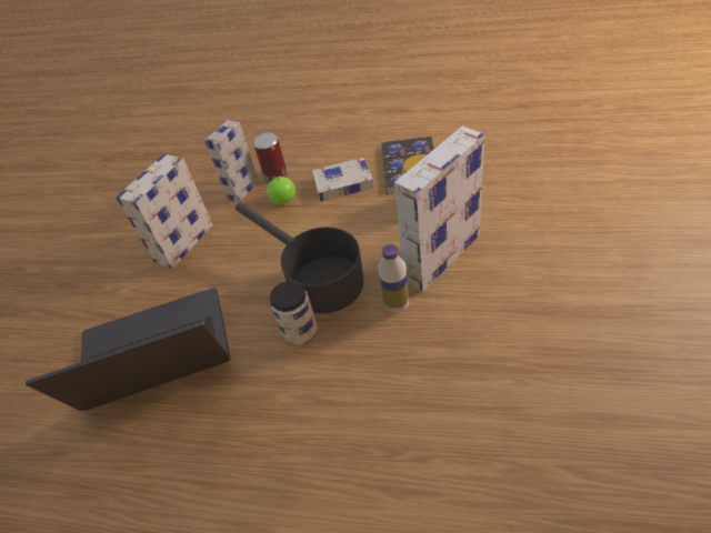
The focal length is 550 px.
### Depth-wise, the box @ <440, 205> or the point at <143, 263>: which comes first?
The box @ <440, 205>

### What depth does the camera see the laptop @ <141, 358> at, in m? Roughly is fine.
1.0 metres

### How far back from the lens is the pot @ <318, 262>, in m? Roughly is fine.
1.3 metres

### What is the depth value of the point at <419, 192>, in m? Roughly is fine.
1.0 metres

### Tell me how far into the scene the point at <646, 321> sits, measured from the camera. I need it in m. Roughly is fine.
1.1 metres

